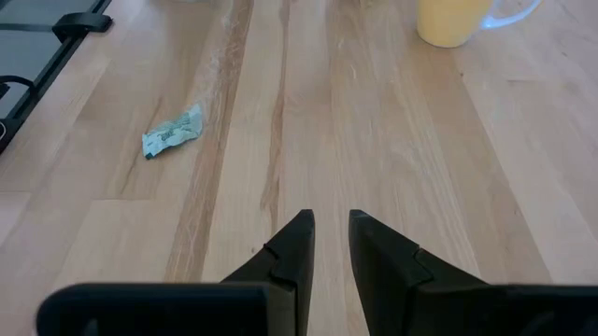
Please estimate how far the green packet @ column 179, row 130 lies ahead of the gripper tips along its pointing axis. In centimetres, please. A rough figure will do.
15 centimetres
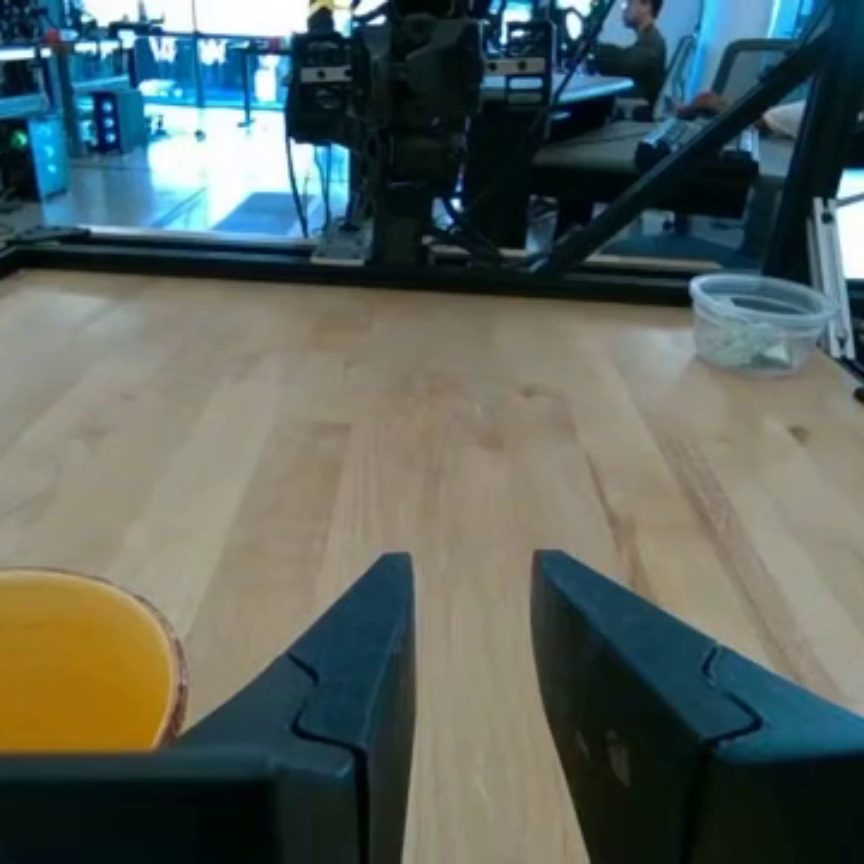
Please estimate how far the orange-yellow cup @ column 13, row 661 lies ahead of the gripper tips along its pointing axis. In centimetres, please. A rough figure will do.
5 centimetres
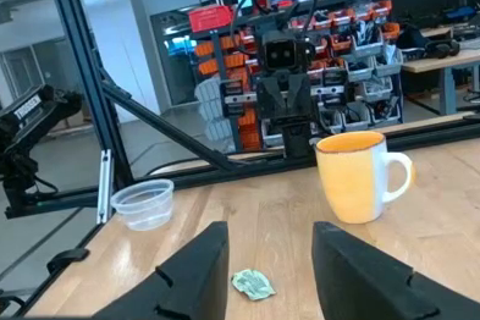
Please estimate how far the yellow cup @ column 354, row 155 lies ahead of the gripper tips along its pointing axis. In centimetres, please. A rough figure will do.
34 centimetres
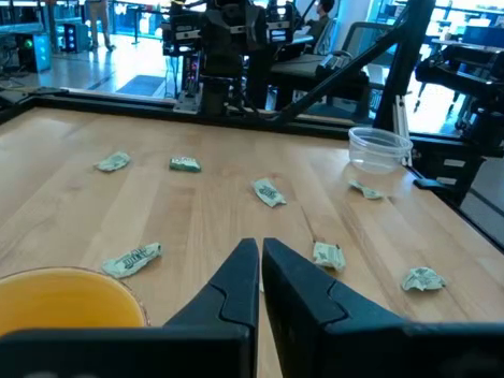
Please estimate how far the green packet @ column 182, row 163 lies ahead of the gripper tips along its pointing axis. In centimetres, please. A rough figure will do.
40 centimetres
